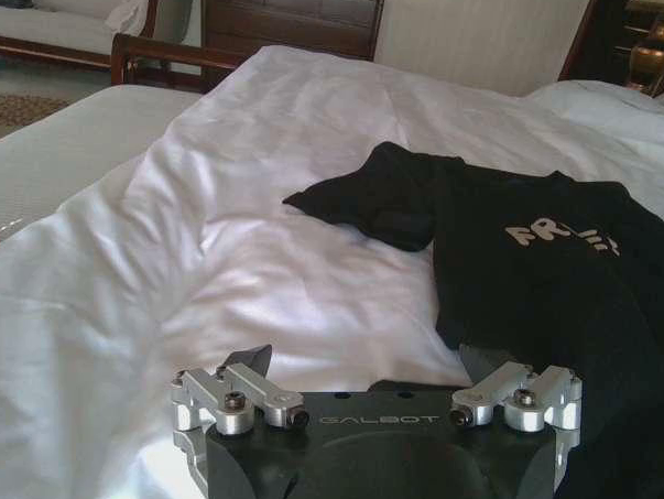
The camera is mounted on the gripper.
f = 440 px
> Tell me which of the T-shirt near column 516, row 250 and the spot at pixel column 348, row 177 sits nearer to the lens.
T-shirt near column 516, row 250
> Report the depth value at the spot at pixel column 120, row 23. Give it in centimetres.
267
> camera to the spot at pixel column 227, row 112 distance pls
Give it in centimetres.
80
> What's the depth to the spot at pixel column 124, row 434, in centimetres?
26
> Distance from the spot at pixel column 656, row 90 to the spot at pixel column 348, row 177, in centimetres?
246
> Checking: how far is the spot at pixel column 124, row 434 from the T-shirt near column 516, row 250, in centimetres?
41
> Please tell me the depth of the spot at pixel column 62, row 9 as seen from the camera. Give it in centimetres.
302
